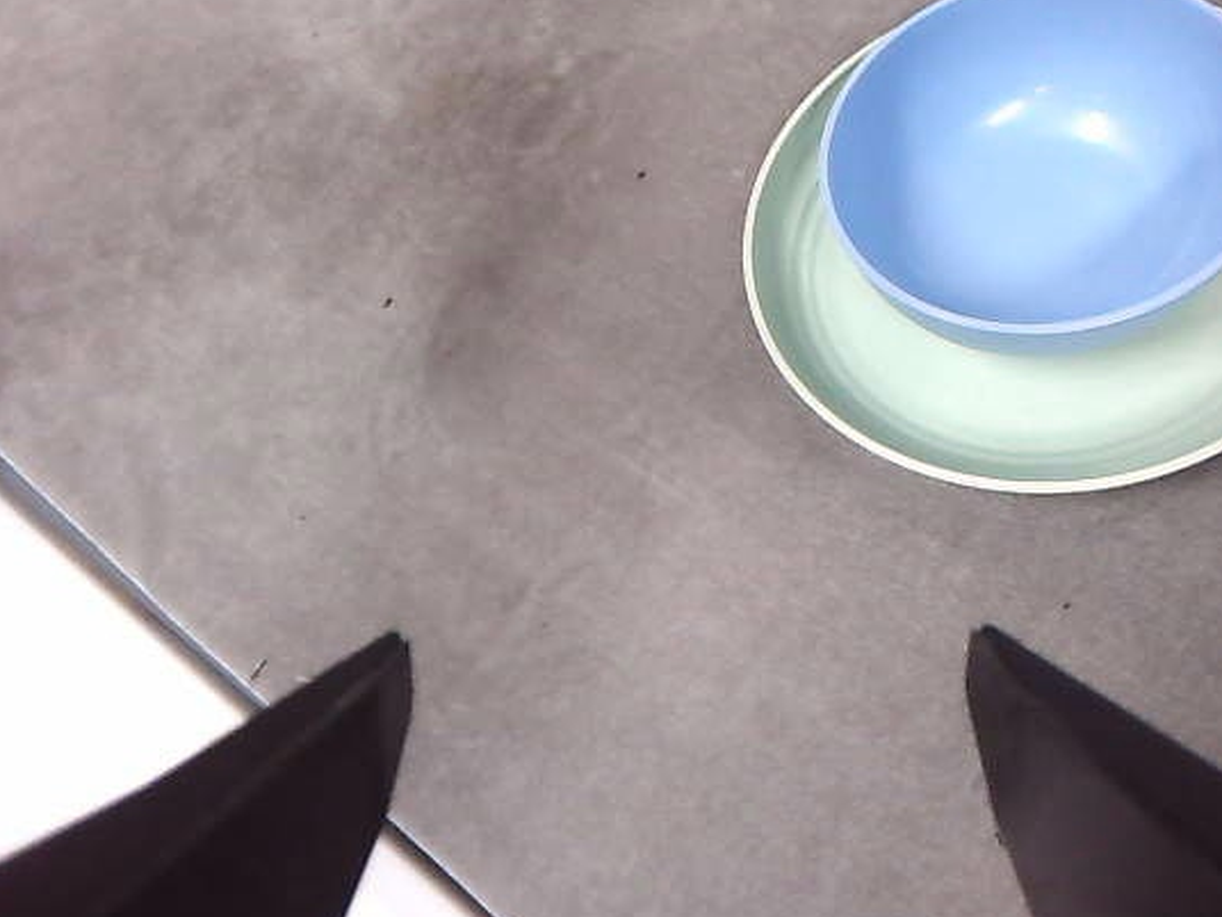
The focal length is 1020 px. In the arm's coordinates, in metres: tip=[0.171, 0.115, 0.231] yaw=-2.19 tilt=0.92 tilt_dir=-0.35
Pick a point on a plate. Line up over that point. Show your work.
Plate: at (1081, 409)
Where the gripper would land: (916, 852)
Error right in the image ≈ 0.066 m
Error up in the image ≈ 0.133 m
Image right, in the arm's axes = (cos(yaw), sin(yaw)) = (cos(-2.19), sin(-2.19)) = (-0.580, -0.814)
Image up, in the arm's axes = (-sin(yaw), cos(yaw)) = (0.814, -0.580)
Move = error right × image right + error up × image up = 0.066 × (-0.580, -0.814) + 0.133 × (0.814, -0.580) = (0.070, -0.131) m
New position = tip + move = (0.171, 0.115) + (0.070, -0.131) = (0.241, -0.016) m
Length of the move = √(0.070² + (-0.131)²) = 0.149 m
Lined up to begin with (within 0.02 m)? 0.149 ≥ 0.02, so no
